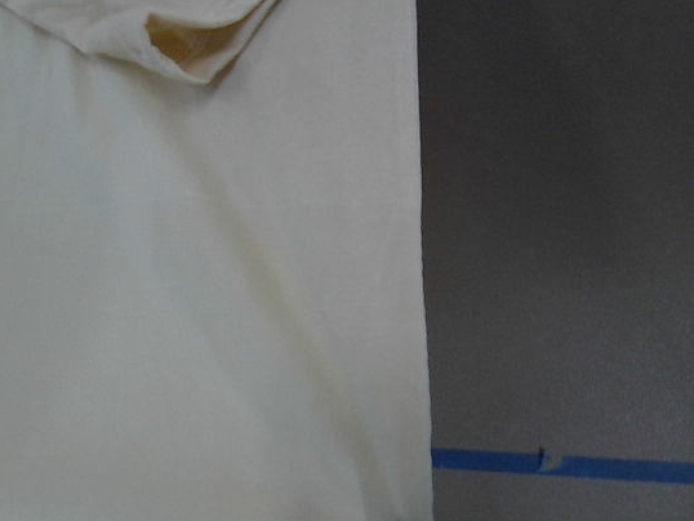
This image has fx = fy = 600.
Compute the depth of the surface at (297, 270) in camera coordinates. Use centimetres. 24.3 centimetres or so.
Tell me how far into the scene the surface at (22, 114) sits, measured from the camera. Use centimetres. About 26.3 centimetres.
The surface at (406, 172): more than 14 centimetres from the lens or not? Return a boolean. true
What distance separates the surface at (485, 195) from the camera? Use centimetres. It's 22.7 centimetres away.
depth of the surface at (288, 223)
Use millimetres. It's roughly 242 millimetres from the lens.
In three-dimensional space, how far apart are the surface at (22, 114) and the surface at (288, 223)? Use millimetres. Somewhere around 130 millimetres.
